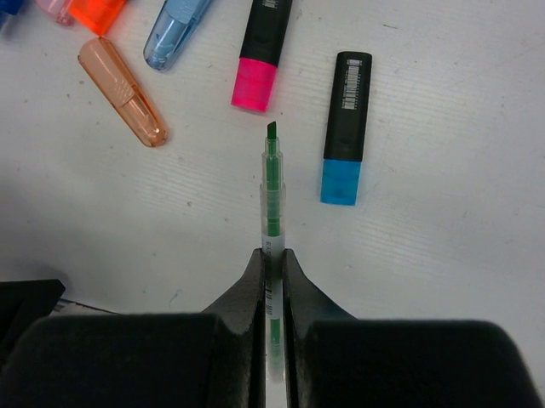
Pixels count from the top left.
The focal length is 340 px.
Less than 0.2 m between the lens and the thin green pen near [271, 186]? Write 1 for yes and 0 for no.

1

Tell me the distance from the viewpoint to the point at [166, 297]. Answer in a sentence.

The camera is separated from the point at [166, 297] by 0.286 m.

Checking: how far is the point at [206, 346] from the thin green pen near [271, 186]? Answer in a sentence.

Measured in 3D, the distance from the point at [206, 346] to the thin green pen near [271, 186] is 0.092 m.

